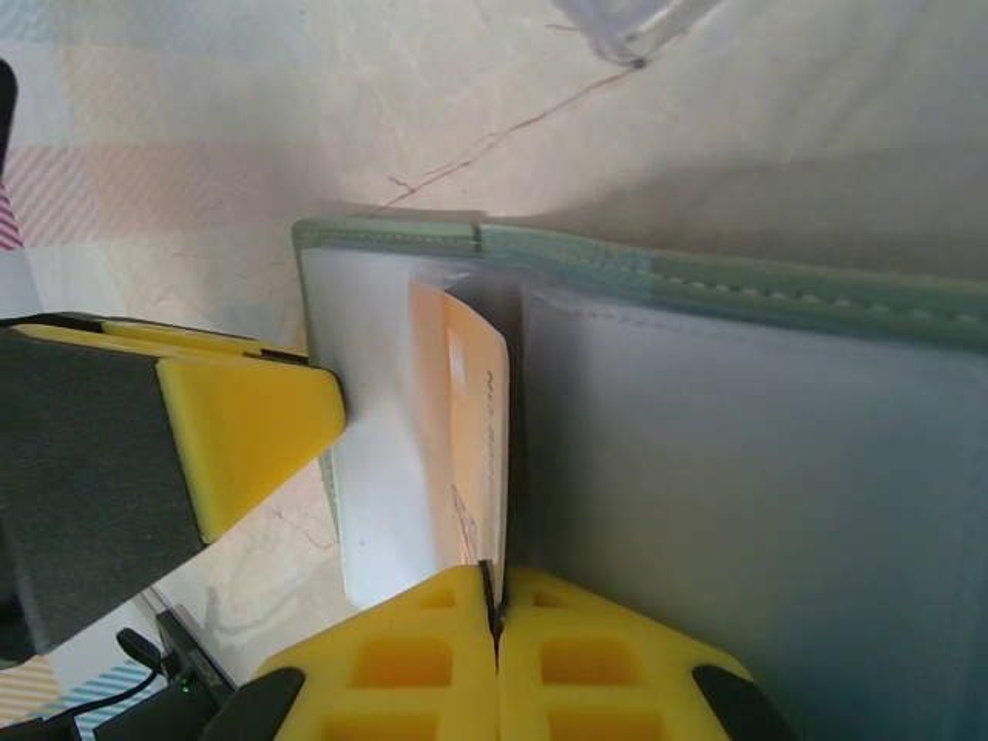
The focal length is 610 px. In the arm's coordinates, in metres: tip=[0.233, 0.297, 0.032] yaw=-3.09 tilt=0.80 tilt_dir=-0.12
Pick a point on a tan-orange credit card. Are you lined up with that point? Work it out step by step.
Tan-orange credit card: at (460, 354)
Spot straight below the gripper: (552, 563)
Offset right in the picture ≈ -0.019 m
Offset up in the picture ≈ 0.033 m
Picture right, in the arm's axes = (cos(yaw), sin(yaw)) = (cos(-3.09), sin(-3.09)) = (-0.999, -0.052)
Picture up, in the arm's axes = (-sin(yaw), cos(yaw)) = (0.052, -0.999)
Move = offset right · picture right + offset up · picture up = -0.019 · (-0.999, -0.052) + 0.033 · (0.052, -0.999) = (0.021, -0.032) m
New position = tip + move = (0.233, 0.297) + (0.021, -0.032) = (0.254, 0.265) m
Distance to move = √(0.021² + (-0.032)²) = 0.038 m
Lined up (within 0.02 m)? 0.038 ≥ 0.02, so no
